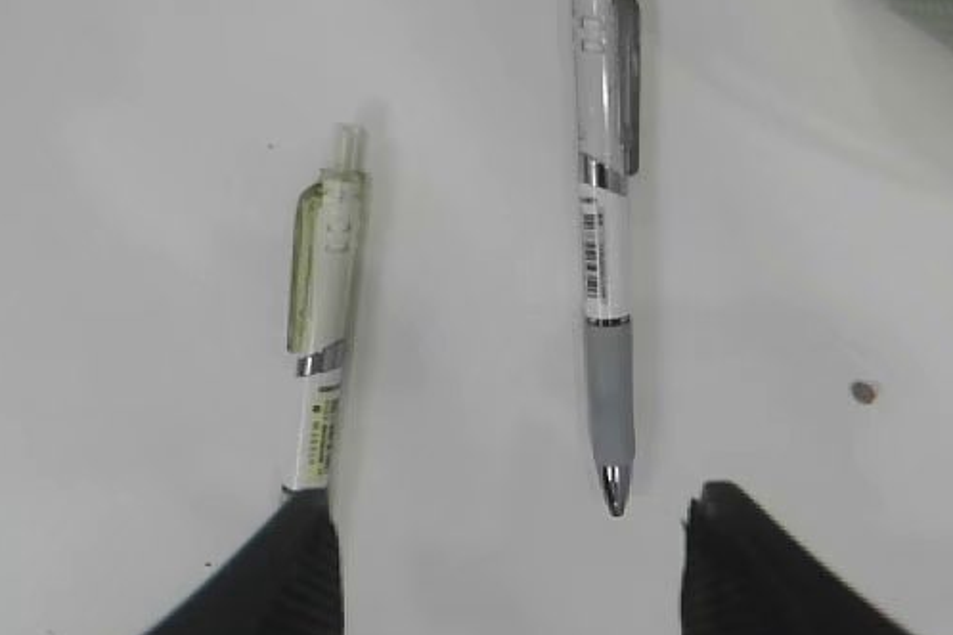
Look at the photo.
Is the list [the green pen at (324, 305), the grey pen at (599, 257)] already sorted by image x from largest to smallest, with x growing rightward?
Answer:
no
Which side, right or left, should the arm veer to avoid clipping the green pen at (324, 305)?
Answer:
right
